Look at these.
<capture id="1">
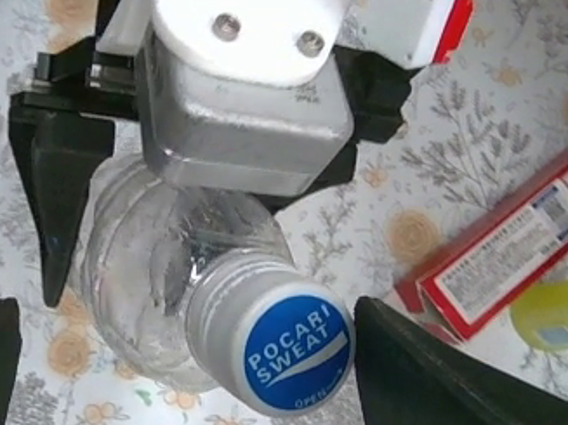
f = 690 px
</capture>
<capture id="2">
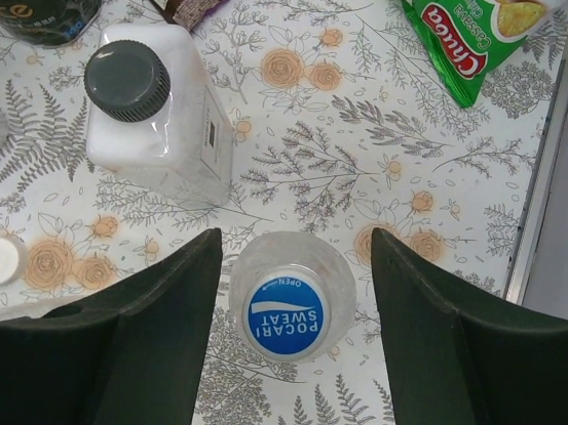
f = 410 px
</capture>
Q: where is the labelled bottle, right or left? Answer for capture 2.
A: left
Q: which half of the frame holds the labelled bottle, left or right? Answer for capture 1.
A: left
